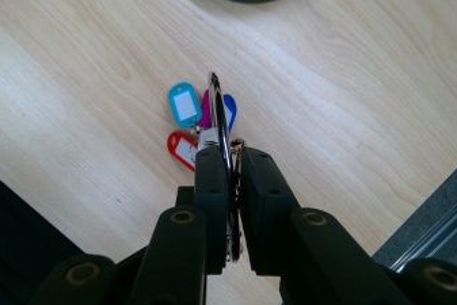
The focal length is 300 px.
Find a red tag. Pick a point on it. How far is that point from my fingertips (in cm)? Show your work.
Where the fingertips would meet: pixel (230, 178), depth ≈ 11.2 cm
Red tag: pixel (182, 144), depth ≈ 23.7 cm
Forward = object depth − fingertip depth = 23.7 − 11.2 = 12.5 cm
Right of the fingertips ≈ -2.9 cm
Down from the fingertips ≈ -2.0 cm
Distance = √(forward² + right² + down²) = √(12.5² + (-2.9)² + (-2.0)²) = 13.0 cm
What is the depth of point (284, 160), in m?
0.267
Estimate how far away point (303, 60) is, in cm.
26.0
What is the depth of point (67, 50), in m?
0.239
